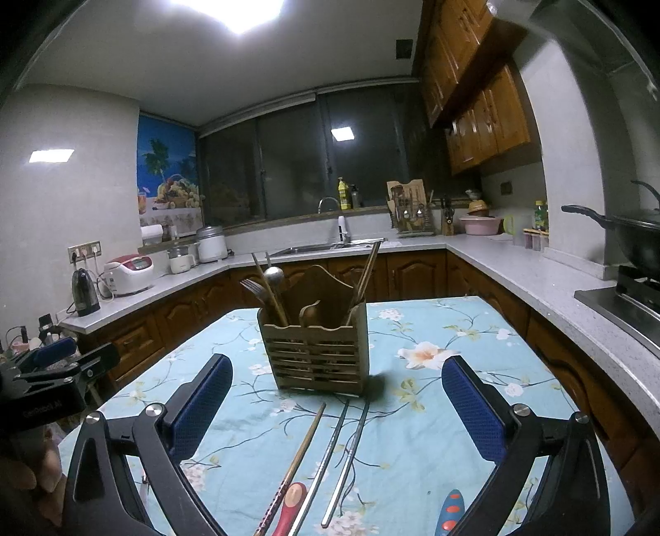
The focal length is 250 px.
[request] depth from camera for the slatted wooden utensil holder at pixel (316, 355)
Roughly is fine. Write numbers in words.
[reply] Thirty-three centimetres
[request] Checking: how far is the spot at pixel (358, 104) from my camera right now? Roughly is fine. Write numbers in words.
[reply] One hundred seventy-five centimetres
[request] What's nearer the camera in this picture, the spot at pixel (294, 233) or the wooden chopstick at pixel (297, 458)?
[reply] The wooden chopstick at pixel (297, 458)
[request] How far apart, point to point, are the wooden chopstick at pixel (297, 458) and the spot at pixel (210, 118)? Roughly is fine. Write numbers in words.
[reply] Two hundred sixty-nine centimetres
[request] Please compute the straight-line distance between the spot at pixel (358, 104) and the slatted wooden utensil holder at pixel (316, 355). Roughly is fine. Write numbers in words.
[reply] Two hundred fourteen centimetres
[request] Find the distance between the spot at pixel (207, 190) and the spot at pixel (120, 301). Roughly is fine. Write numbers in words.
[reply] One hundred fifty-seven centimetres
